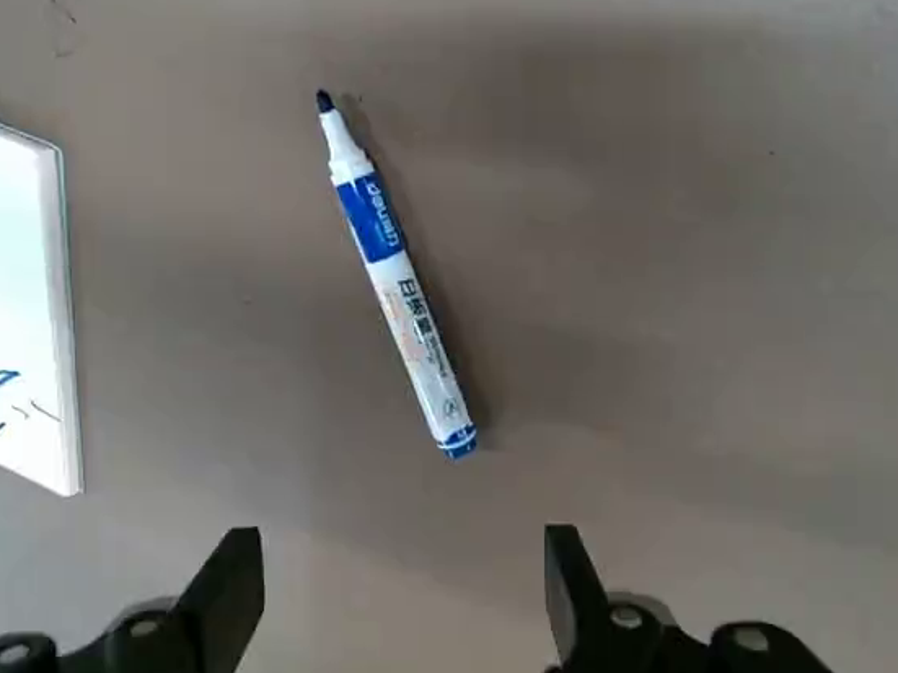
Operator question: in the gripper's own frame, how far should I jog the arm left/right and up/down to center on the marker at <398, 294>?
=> 6 millimeters left / 57 millimeters up.
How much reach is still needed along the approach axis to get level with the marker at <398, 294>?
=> 64 millimeters forward.
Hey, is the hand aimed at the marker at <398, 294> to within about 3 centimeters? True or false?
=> False.
